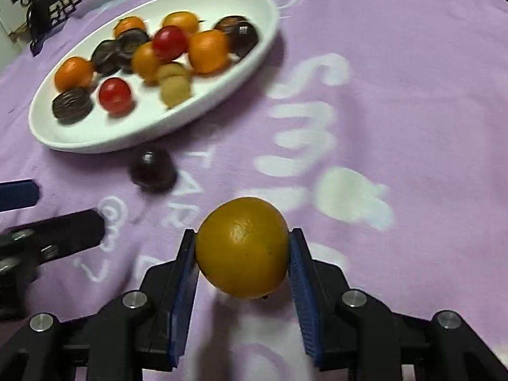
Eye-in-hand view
If the dark fruit at column 152, row 171 were put where the orange-yellow fruit at column 243, row 239 is and the orange-yellow fruit at column 243, row 239 where the dark fruit at column 152, row 171 is, would the orange-yellow fruit at column 243, row 239 be moving toward the camera? Return JSON.
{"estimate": "no"}
If the orange-yellow fruit at column 243, row 239 rolls and bumps the dark fruit at column 152, row 171, does the dark fruit at column 152, row 171 get pushed left or right as the camera sees it? Return JSON.
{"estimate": "left"}
Relative to the dark fruit at column 152, row 171, is steering to the right a move toward or away from it? Return JSON.
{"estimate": "away from"}
A shout from the camera bounces off each object. Which of the dark fruit at column 152, row 171 or the orange-yellow fruit at column 243, row 239 sends its echo back quicker? Return JSON.
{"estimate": "the orange-yellow fruit"}
If the screen darkens row by row starting at the bottom, which of the dark fruit at column 152, row 171 or the orange-yellow fruit at column 243, row 239 goes dark first? Return JSON.
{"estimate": "the orange-yellow fruit"}
